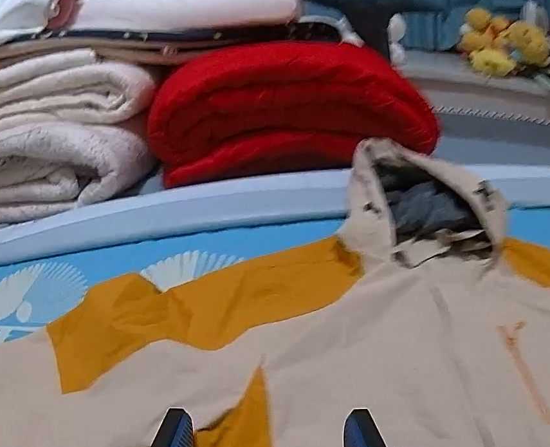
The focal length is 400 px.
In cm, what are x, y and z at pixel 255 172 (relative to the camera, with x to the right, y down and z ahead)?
(-3.7, -9.9, 77.2)

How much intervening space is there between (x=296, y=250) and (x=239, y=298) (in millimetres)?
122

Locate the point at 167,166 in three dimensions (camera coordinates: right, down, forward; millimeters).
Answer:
(-214, -121, 781)

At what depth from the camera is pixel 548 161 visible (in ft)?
2.83

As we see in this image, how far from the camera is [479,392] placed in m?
0.32

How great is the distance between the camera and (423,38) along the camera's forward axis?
5.459 feet

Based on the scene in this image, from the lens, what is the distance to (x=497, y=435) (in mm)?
277

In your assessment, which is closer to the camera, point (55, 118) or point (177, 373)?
point (177, 373)

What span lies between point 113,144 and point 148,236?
0.704 ft

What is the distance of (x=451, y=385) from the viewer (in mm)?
330

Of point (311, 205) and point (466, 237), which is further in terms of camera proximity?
point (311, 205)

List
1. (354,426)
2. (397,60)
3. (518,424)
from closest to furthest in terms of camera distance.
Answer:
1. (354,426)
2. (518,424)
3. (397,60)

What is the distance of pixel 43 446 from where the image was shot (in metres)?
0.31

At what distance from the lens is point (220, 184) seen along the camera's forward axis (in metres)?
0.72

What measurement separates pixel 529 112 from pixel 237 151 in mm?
1074

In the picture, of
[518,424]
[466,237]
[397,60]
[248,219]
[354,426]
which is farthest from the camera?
[397,60]

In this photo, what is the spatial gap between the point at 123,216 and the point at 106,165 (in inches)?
4.57

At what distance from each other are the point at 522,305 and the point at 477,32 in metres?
1.22

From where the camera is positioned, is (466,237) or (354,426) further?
(466,237)

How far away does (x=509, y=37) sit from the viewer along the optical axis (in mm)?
1133

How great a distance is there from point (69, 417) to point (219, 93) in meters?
0.56

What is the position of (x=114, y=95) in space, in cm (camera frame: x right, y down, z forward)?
(-31.6, -27.4, 73.2)

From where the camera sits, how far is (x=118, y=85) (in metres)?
0.72
